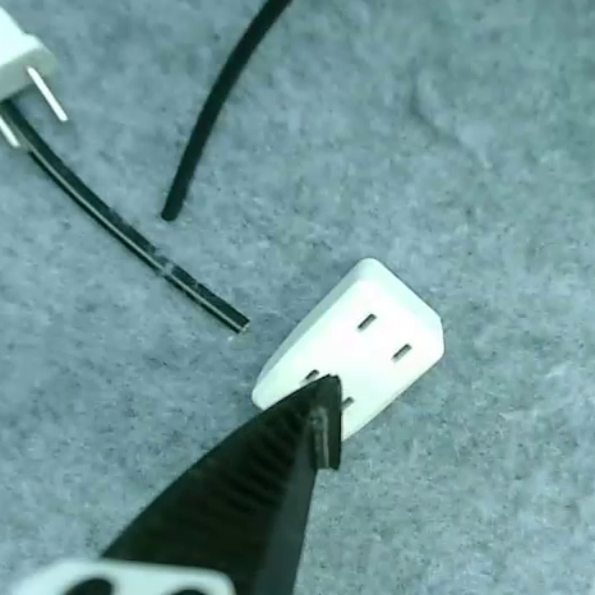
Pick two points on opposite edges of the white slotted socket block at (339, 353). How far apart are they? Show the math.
Actual size ≈ 3.2 cm
Opposite edges: (304, 319), (389, 401)
Size in pixels = √((389 − 304)² + (401 − 319)²) = 118 px
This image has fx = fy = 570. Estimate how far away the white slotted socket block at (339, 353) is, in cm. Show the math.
Distance = focal length × actual size ÷ size in pixels = 570 × 3.2 ÷ 118 = 15.5 cm
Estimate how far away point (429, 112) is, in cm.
14.4
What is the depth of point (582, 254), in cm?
15.7
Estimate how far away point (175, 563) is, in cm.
7.6
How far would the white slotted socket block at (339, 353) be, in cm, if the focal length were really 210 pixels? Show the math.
Distance = focal length × actual size ÷ size in pixels = 210 × 3.2 ÷ 118 = 5.7 cm
